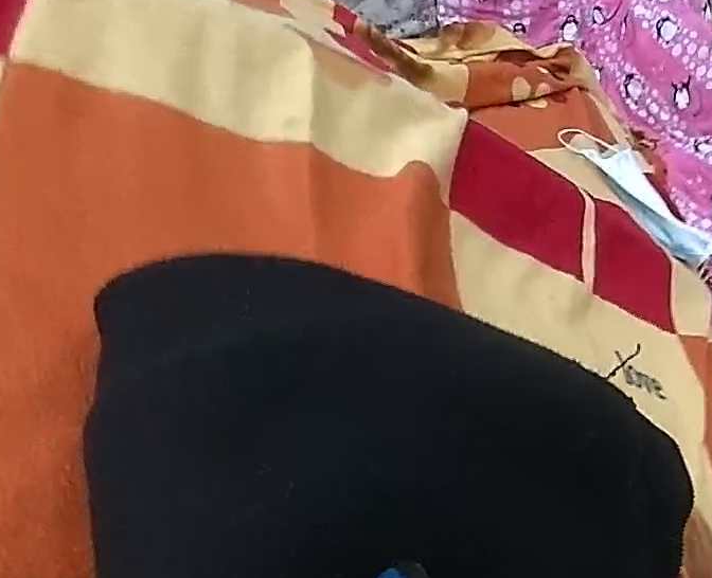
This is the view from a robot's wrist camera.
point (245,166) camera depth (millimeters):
263
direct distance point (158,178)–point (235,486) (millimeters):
152
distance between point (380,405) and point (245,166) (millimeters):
157
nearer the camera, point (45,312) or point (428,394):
point (428,394)
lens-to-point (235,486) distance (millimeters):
112
